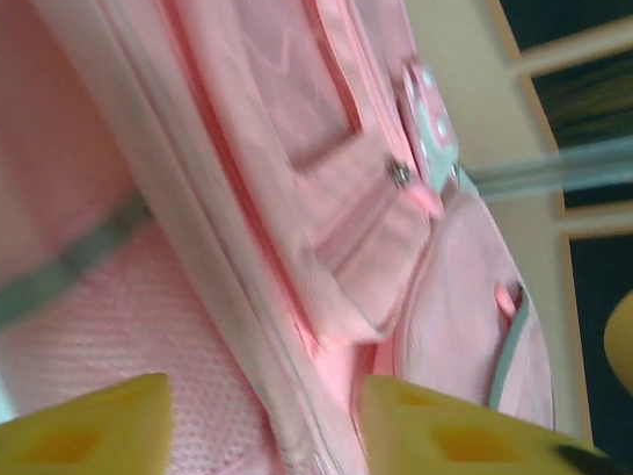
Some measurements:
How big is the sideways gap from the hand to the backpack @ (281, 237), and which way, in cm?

Right by 0.4 cm

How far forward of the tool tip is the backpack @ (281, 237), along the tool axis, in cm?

3.9 cm

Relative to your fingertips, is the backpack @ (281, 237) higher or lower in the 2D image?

Higher

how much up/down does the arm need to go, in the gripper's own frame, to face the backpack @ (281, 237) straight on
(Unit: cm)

Up by 1.7 cm

